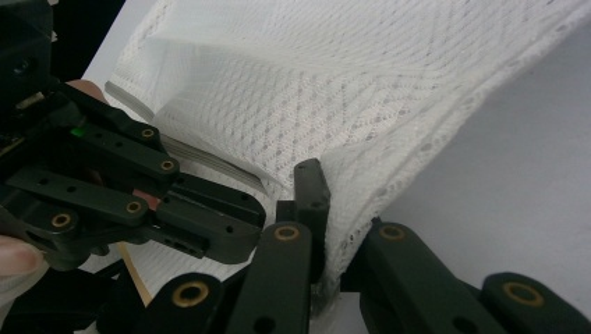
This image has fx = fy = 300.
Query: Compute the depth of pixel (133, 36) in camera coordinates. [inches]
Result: 13.5 inches
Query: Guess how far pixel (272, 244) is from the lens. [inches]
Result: 2.6 inches
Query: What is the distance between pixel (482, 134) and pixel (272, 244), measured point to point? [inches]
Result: 3.9 inches
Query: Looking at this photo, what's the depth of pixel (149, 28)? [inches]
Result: 12.7 inches
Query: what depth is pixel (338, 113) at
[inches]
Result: 5.0 inches
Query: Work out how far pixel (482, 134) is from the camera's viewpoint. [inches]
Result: 4.6 inches
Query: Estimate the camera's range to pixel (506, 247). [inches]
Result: 4.1 inches
